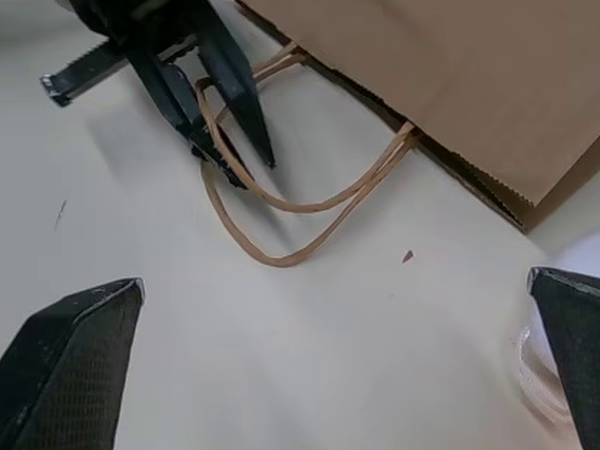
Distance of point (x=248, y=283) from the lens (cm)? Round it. 23 cm
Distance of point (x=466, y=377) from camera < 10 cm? no
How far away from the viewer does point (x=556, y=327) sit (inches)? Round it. 4 in
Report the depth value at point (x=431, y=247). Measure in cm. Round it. 23 cm
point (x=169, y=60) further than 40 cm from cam no
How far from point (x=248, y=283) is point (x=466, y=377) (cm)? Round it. 9 cm
